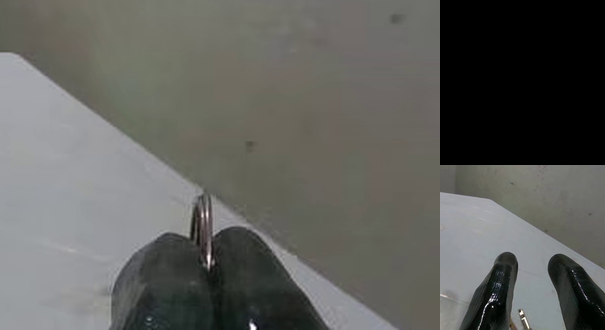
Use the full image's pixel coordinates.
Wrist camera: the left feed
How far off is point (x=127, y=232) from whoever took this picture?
It's 40.2 cm away.
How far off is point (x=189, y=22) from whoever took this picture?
It's 89.4 cm away.
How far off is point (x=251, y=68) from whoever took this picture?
It's 81.0 cm away.
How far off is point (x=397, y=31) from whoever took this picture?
It's 60.6 cm away.
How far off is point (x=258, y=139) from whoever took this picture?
It's 81.2 cm away.
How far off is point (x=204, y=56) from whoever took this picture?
It's 87.5 cm away.
